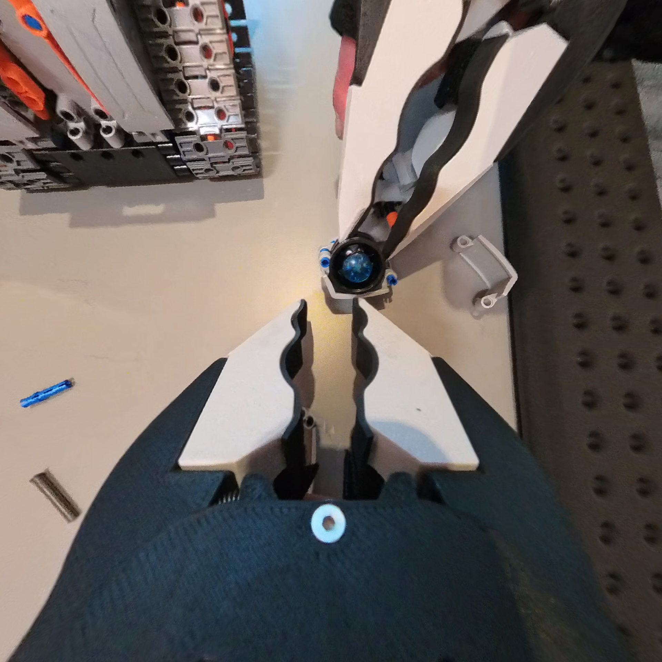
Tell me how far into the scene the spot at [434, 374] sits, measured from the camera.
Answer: 8.7 centimeters or so.
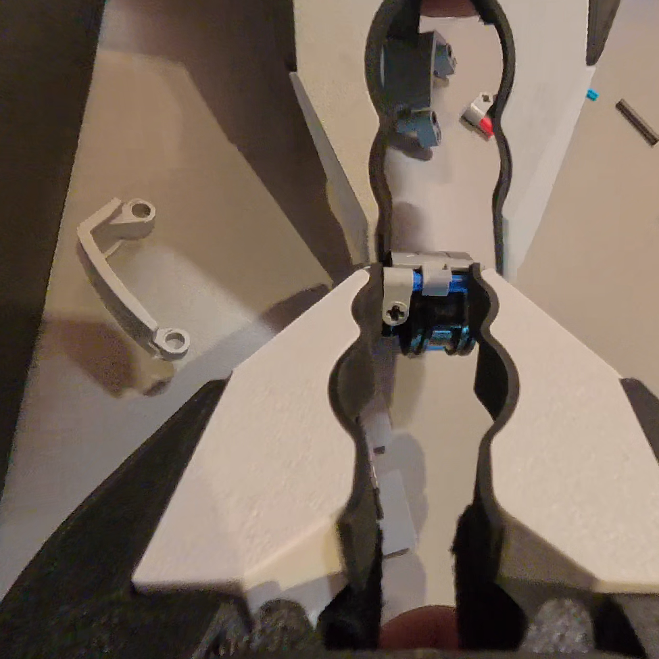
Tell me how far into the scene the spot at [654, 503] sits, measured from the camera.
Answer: 6.6 centimeters or so.
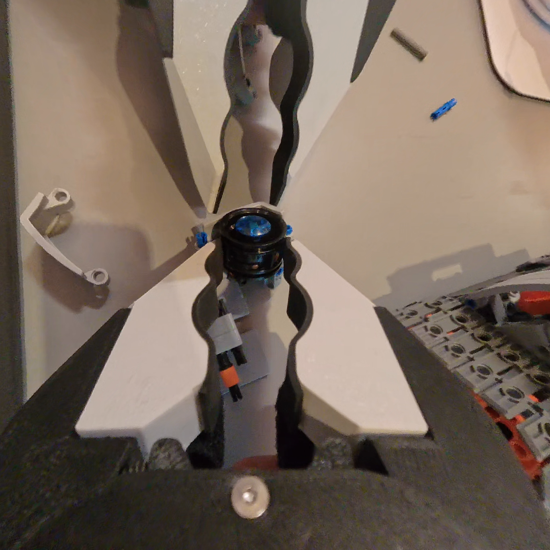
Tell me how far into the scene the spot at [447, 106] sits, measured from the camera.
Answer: 24.3 centimeters or so.
